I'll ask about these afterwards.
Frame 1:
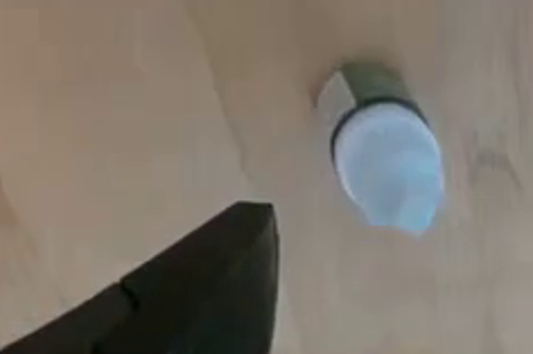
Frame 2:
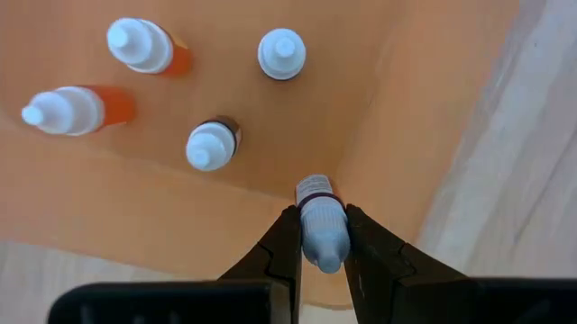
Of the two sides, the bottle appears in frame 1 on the right.
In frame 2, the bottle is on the left.
